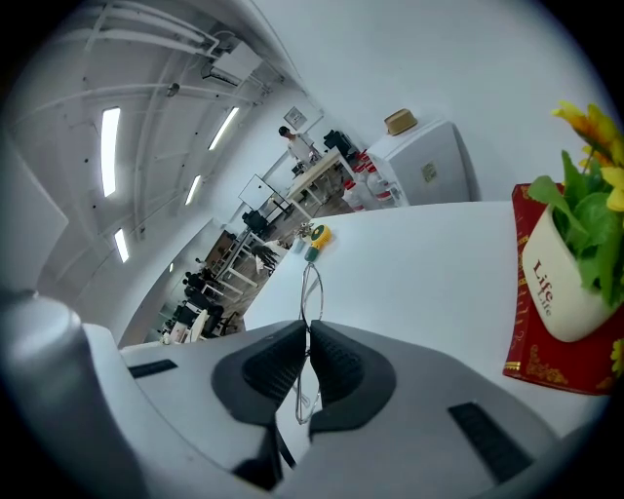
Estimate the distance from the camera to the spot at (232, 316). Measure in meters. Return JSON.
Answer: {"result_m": 2.91}
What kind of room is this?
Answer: A large white office or workshop
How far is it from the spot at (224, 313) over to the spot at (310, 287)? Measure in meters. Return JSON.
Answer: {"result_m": 4.31}
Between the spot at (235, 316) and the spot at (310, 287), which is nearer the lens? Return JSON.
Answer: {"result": "spot at (310, 287)"}
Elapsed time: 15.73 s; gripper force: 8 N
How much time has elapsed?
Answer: 15.73 s
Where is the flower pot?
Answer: The flower pot is on the right, in front of or on a red, book-like object with gold decoration.
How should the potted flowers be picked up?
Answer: Grip the pot gently, not the petals, and keep it upright.
